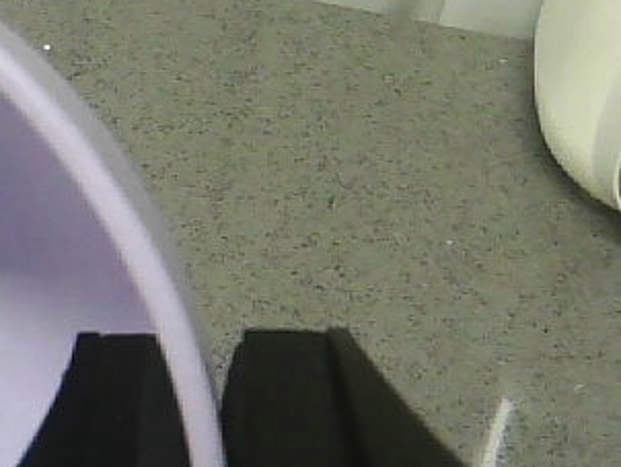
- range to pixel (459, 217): 56.8cm
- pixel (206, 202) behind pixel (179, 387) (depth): 45.3cm
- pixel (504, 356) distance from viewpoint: 50.7cm
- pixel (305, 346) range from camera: 11.3cm
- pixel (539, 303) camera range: 53.4cm
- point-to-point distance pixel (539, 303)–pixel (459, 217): 6.5cm
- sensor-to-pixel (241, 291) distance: 50.9cm
